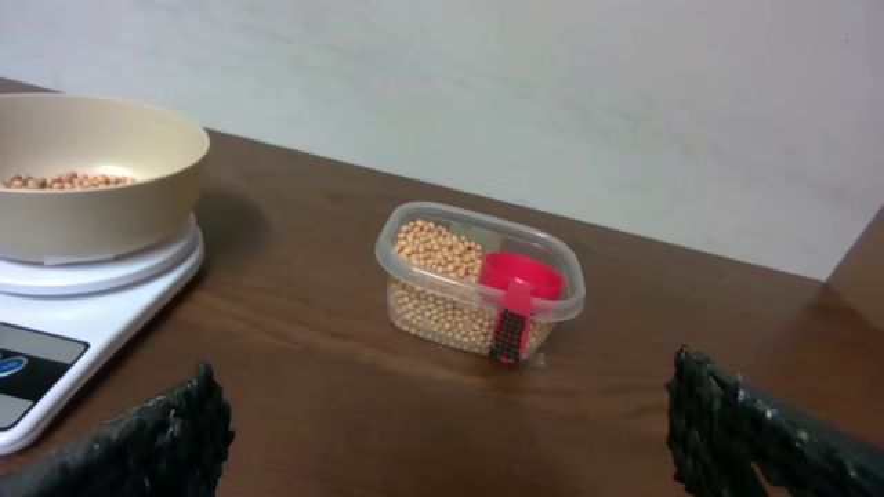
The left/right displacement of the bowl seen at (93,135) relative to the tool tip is 278 mm left.
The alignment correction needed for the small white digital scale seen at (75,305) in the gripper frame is 228 mm left and 78 mm down.
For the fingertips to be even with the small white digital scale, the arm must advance 164 mm.
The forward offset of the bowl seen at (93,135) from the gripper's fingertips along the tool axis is 286 mm.
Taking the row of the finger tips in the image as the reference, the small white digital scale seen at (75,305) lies above it.
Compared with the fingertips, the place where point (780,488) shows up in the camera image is lower.
